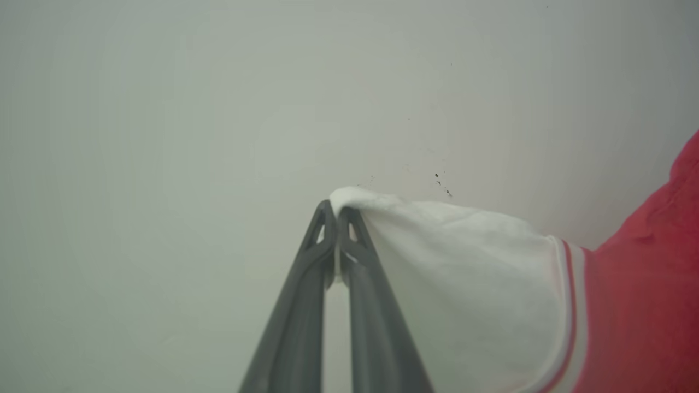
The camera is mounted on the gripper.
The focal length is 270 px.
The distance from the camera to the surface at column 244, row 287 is 36.8 centimetres.
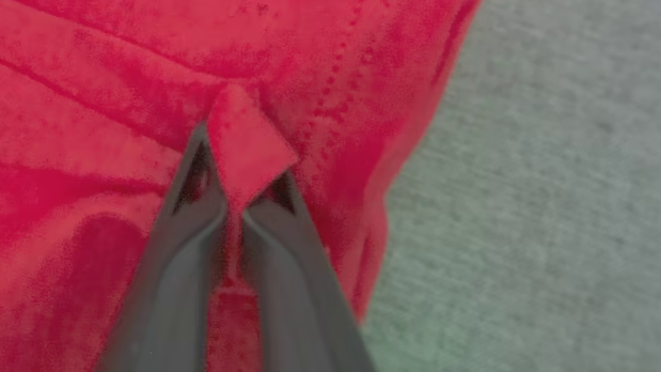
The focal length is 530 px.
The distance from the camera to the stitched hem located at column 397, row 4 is 10.0 centimetres.
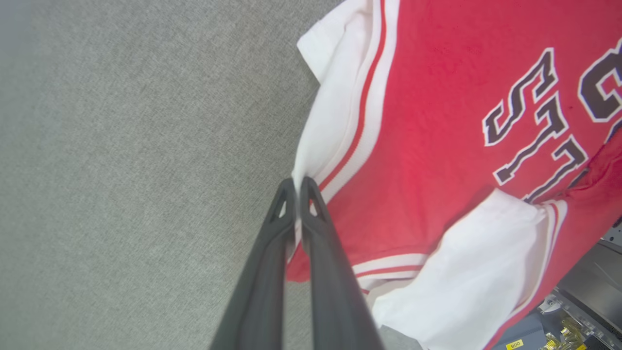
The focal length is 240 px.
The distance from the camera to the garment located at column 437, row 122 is 15.4 centimetres.
